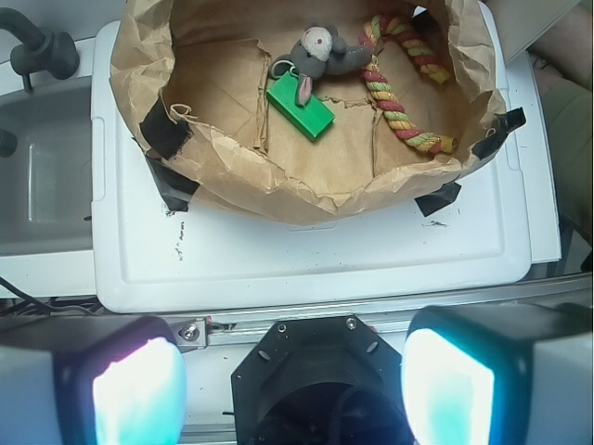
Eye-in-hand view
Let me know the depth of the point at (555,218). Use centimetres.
27.9 centimetres.

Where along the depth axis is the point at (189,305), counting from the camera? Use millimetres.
280 millimetres.

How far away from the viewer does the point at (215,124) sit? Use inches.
11.3 inches.

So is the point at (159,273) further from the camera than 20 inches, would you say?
No.

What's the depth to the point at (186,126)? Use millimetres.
160 millimetres.

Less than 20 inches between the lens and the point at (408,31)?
Yes.

